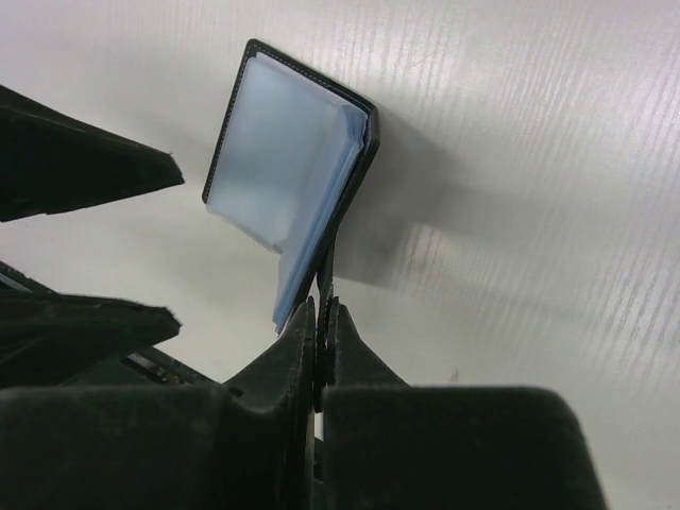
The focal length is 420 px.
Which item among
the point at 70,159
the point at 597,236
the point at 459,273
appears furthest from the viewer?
the point at 459,273

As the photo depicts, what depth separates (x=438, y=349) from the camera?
22.5cm

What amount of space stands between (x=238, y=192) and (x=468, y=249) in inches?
5.33

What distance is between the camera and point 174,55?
0.258 m

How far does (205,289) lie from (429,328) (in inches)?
6.31

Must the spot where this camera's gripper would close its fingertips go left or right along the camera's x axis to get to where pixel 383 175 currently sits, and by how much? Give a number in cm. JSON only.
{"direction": "right", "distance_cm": 2.7}

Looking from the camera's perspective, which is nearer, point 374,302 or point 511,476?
point 511,476

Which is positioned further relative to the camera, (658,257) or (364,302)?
(364,302)

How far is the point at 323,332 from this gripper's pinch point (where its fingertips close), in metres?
0.036

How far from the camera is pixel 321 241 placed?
0.520 ft

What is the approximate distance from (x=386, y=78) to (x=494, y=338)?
0.460 feet

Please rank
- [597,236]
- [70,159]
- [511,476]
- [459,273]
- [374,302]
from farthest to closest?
1. [374,302]
2. [459,273]
3. [597,236]
4. [70,159]
5. [511,476]

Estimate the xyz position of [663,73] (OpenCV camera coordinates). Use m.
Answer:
(0.122, -0.070, 0.157)

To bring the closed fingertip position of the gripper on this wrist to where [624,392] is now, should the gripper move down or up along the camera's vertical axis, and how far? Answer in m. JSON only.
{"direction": "down", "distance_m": 0.042}

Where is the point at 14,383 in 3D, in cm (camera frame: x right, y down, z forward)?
(-10.4, 4.0, 13.0)

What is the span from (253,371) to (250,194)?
0.565 ft

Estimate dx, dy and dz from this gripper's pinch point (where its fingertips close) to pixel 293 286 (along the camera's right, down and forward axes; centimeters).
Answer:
(-1.4, -0.8, 1.8)

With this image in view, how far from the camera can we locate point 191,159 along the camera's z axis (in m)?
0.271

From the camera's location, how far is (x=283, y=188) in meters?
0.235

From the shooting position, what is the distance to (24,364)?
124 mm

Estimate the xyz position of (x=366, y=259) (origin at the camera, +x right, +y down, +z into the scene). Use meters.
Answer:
(0.013, 0.001, 0.231)

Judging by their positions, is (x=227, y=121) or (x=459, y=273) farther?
(x=227, y=121)

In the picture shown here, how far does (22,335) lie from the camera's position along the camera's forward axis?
11.3 cm

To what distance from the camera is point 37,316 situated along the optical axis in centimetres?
11.1

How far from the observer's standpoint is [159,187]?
0.176 metres

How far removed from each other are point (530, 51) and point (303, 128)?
11.2 cm

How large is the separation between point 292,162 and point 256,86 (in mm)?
46
